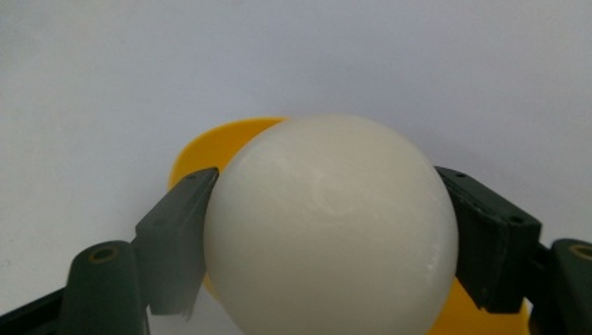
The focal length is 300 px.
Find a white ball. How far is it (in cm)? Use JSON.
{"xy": [331, 235], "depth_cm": 6.7}
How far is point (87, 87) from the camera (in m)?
0.211
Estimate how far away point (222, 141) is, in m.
0.126
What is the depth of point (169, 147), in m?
0.187
